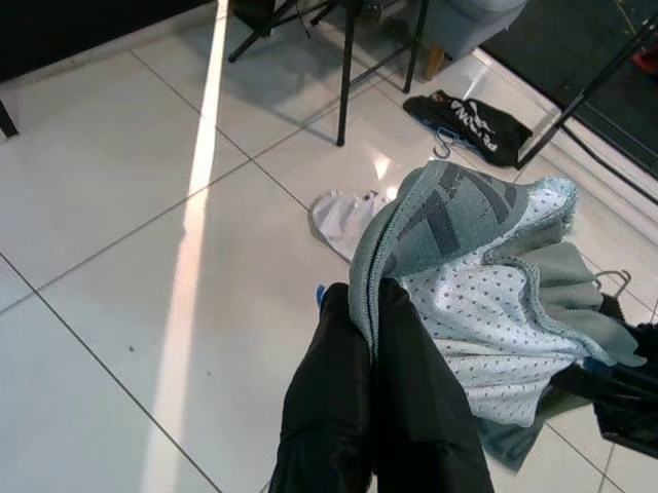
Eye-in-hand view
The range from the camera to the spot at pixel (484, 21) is 128.2 cm.
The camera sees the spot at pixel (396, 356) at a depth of 6.9 cm.
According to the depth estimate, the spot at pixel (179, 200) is 95.3 cm from the camera.
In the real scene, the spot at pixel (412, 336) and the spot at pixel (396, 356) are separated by 0.5 cm, point to point.
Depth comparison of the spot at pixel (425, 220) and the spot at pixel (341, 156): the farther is the spot at pixel (341, 156).
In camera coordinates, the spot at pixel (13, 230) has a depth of 81.7 cm.
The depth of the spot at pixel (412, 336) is 7.2 cm.
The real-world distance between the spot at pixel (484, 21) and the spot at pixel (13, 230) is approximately 136.0 cm.
